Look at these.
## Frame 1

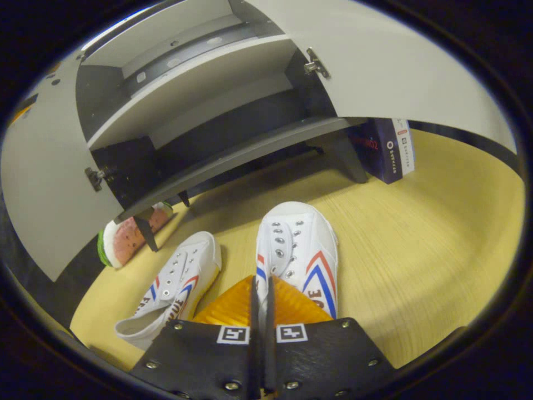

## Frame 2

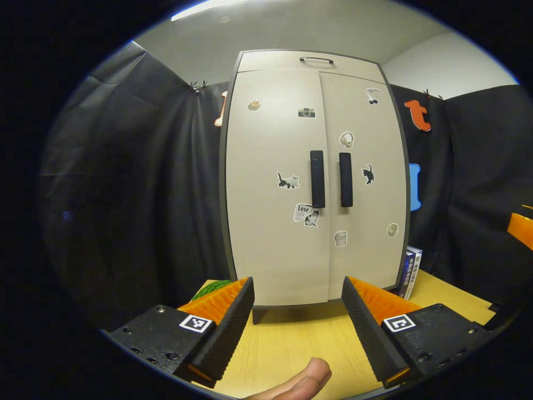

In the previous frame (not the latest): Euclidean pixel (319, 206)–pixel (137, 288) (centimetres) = 36.7
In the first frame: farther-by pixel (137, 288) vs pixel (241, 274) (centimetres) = 3.0
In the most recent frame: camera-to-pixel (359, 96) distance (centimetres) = 28.0
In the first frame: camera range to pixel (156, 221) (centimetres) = 43.3
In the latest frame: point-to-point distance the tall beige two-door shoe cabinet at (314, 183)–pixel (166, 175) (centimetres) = 59.6
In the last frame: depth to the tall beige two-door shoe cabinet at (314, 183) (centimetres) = 25.6
